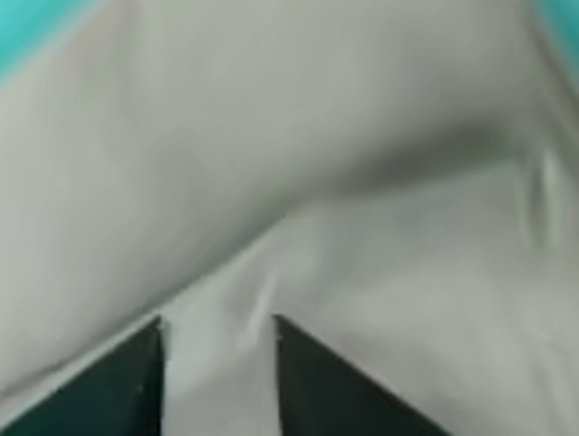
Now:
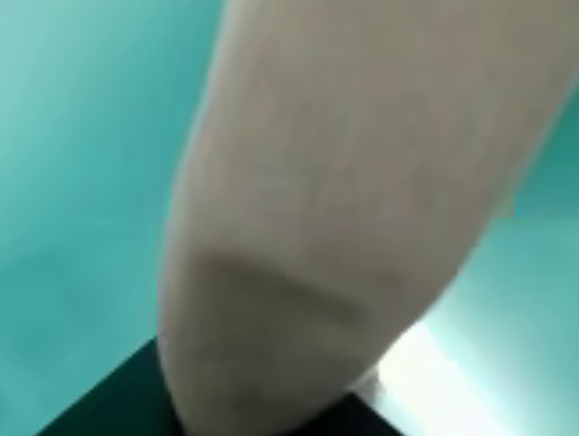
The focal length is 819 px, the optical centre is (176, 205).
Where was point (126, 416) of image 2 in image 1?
on the gripper
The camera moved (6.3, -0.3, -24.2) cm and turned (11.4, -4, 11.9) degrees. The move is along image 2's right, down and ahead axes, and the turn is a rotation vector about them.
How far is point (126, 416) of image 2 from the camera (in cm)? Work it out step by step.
Same point in image 1: it moves with the camera, so can't triangulate
Depth: about 11.8 cm
